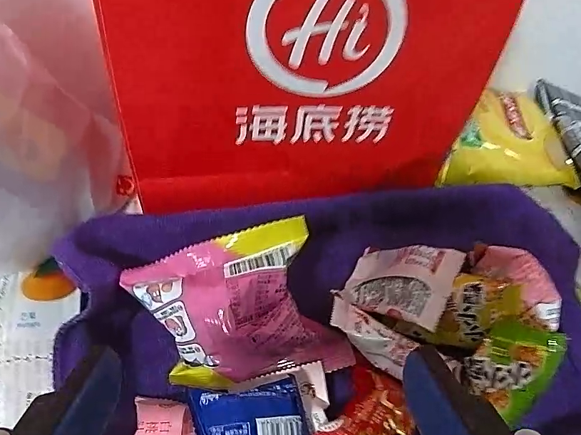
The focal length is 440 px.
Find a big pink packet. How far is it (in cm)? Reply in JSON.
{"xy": [234, 310], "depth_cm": 21.0}
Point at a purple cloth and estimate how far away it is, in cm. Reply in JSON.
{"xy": [517, 223], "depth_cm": 30.4}
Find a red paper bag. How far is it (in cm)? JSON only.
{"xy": [311, 27], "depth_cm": 19.9}
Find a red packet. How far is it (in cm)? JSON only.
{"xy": [369, 426], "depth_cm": 20.7}
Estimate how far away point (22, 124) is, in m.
0.214
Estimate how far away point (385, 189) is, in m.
0.311
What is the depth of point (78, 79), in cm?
29.6
